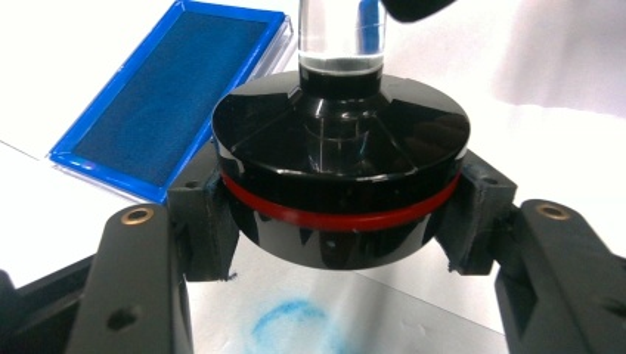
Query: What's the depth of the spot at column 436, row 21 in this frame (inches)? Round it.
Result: 8 in.
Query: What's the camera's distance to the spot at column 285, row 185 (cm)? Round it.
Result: 6 cm.
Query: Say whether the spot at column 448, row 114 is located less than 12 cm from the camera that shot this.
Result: Yes.
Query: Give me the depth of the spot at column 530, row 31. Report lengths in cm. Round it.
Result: 18 cm.
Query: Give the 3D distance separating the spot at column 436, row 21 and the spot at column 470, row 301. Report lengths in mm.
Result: 158 mm.
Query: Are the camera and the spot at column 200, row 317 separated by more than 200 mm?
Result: No.
